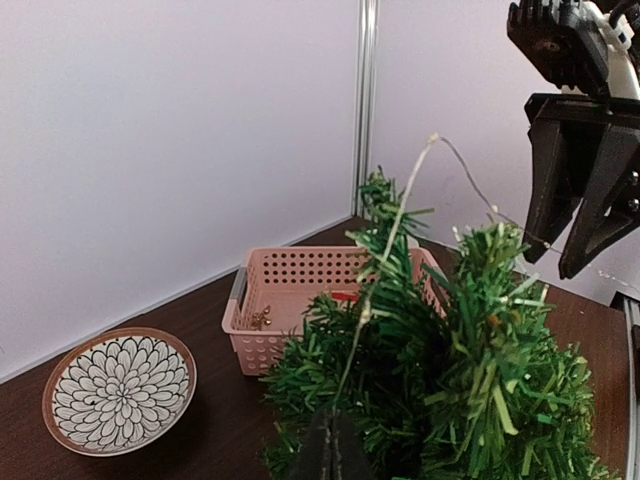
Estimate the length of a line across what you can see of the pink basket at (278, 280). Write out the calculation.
Actual span ≈ 12.8 cm
Edges: (251, 250), (303, 311)
Span in the image = √((303 - 251)² + (311 - 250)²) = 80 px
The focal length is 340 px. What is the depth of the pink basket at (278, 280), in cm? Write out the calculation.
Depth = focal length · actual span / span in the image = 340 · 12.8 / 80 = 54.4 cm
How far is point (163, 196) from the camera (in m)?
0.506
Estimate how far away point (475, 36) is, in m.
0.586
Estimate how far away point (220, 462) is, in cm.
28.8
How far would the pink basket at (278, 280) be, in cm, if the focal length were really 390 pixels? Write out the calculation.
Depth = focal length · actual span / span in the image = 390 · 12.8 / 80 = 62.4 cm
